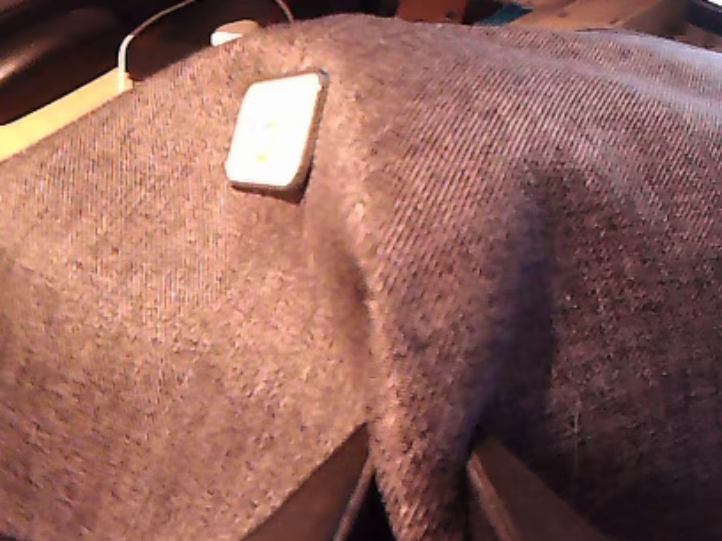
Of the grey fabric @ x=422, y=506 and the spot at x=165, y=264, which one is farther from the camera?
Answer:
spot at x=165, y=264
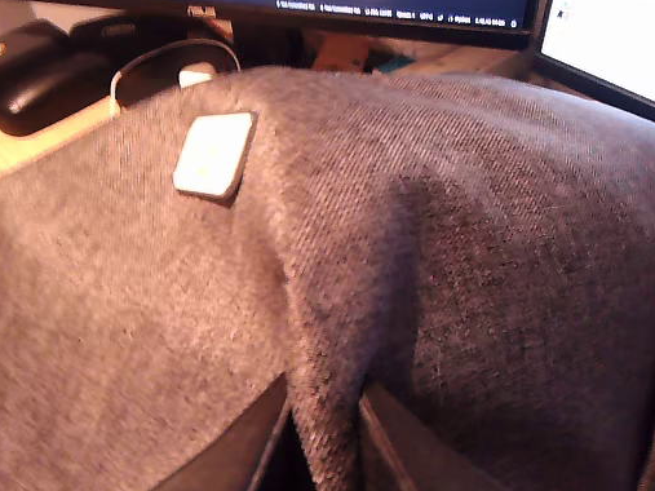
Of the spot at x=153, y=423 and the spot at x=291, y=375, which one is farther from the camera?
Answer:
spot at x=153, y=423
